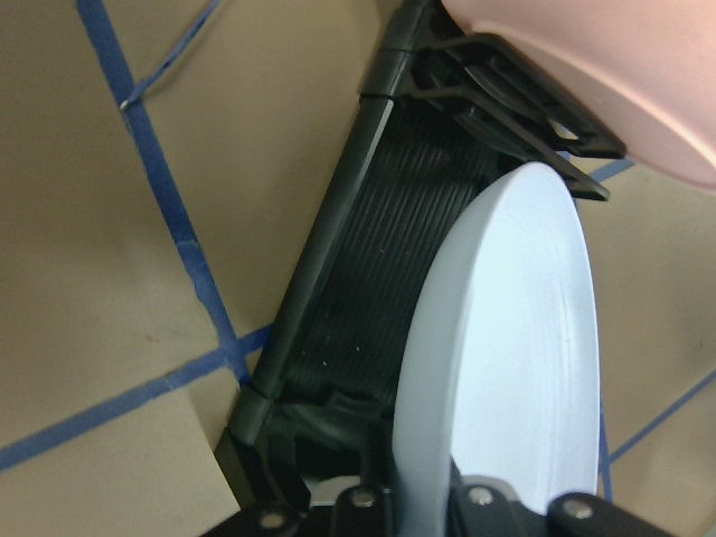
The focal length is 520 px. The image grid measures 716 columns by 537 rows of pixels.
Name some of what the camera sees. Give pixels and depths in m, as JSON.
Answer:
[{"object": "plate", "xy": [515, 336], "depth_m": 0.213}]

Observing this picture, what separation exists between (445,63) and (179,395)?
20.0 cm

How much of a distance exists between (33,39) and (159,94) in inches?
1.89

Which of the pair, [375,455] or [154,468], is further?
[154,468]

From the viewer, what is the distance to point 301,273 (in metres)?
0.249

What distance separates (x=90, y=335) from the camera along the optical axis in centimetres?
22.5

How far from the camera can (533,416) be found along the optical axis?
0.743ft

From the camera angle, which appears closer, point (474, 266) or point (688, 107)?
point (474, 266)

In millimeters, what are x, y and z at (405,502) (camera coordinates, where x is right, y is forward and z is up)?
(10, 119, -53)

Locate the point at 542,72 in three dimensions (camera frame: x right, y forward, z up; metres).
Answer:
(0.076, 0.217, 0.083)

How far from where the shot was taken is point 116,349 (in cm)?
23.1

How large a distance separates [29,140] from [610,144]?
0.246 metres

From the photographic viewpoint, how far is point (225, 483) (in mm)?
268

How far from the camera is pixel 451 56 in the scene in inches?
9.21

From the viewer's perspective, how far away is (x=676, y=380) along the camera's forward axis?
1.556 feet

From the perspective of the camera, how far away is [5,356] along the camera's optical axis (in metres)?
0.210

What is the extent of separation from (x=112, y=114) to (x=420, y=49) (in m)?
0.140

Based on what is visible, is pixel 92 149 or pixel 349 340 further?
pixel 349 340
